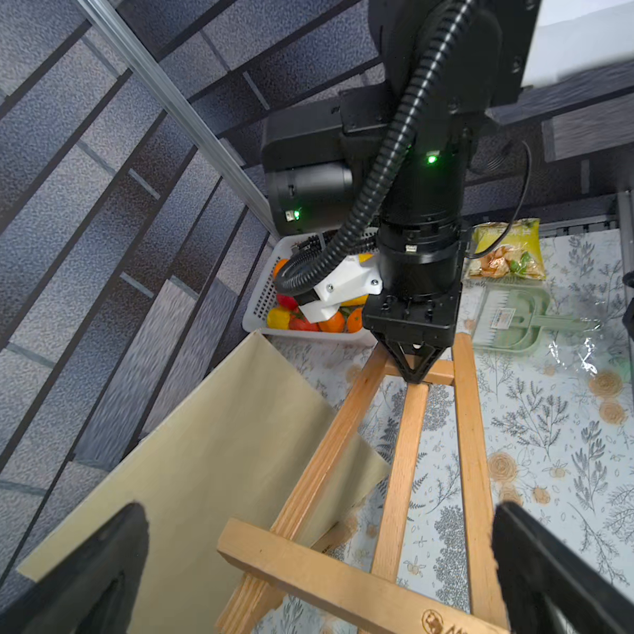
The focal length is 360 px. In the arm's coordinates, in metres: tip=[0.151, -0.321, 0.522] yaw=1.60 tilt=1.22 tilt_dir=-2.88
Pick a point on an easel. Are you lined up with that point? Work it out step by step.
Easel: at (403, 455)
Where the gripper would land if lowered straight down: (478, 574)
Gap right in the image: about -0.047 m
Gap up in the image: about 0.084 m
Image right, in the arm's axes = (cos(yaw), sin(yaw)) = (cos(1.60), sin(1.60)) = (-0.029, 1.000)
Image up, in the arm's axes = (-sin(yaw), cos(yaw)) = (-1.000, -0.029)
Move = gap right * image right + gap up * image up = -0.047 * (-0.029, 1.000) + 0.084 * (-1.000, -0.029) = (-0.083, -0.049) m
Target = tip + move = (0.151, -0.321) + (-0.083, -0.049) = (0.068, -0.370) m
Distance to move = sqrt((-0.083)^2 + (-0.049)^2) = 0.096 m
Lined up (within 0.02 m)? 0.096 >= 0.02, so no
